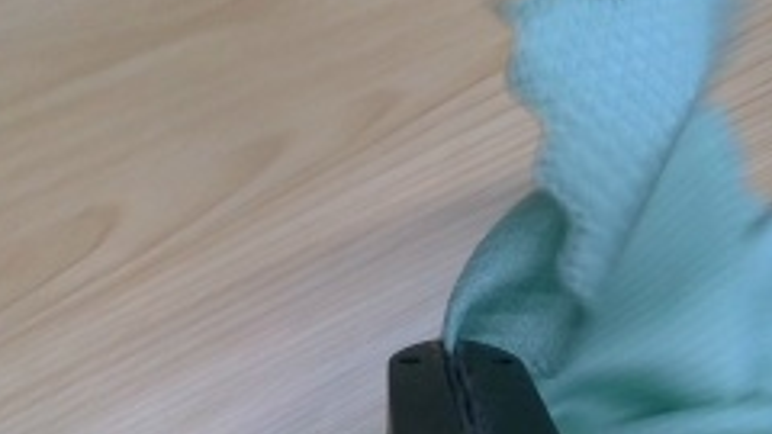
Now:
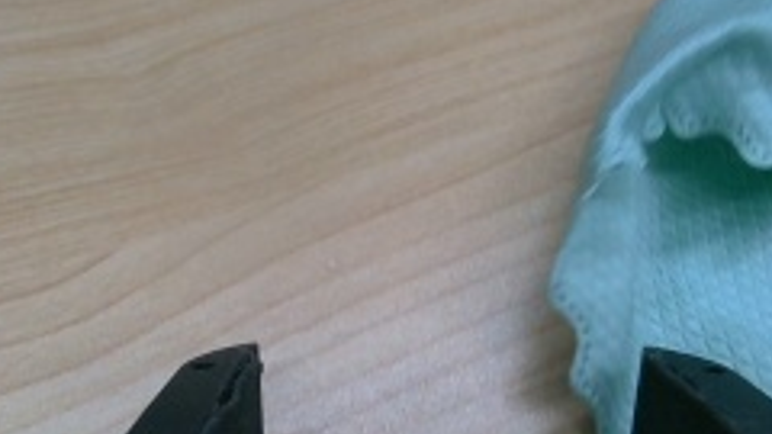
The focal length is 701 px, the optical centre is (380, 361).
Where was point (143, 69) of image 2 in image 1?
out of view
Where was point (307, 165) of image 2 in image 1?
out of view
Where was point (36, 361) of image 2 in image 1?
out of view
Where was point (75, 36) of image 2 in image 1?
out of view
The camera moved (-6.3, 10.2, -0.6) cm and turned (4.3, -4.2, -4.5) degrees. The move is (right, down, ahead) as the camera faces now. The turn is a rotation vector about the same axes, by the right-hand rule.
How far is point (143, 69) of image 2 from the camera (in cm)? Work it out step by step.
Match in image 1: out of view, so can't triangulate
Depth by eye ≈ 15.7 cm
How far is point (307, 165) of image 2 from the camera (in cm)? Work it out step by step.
Match in image 1: out of view, so can't triangulate
Depth by eye ≈ 14.2 cm
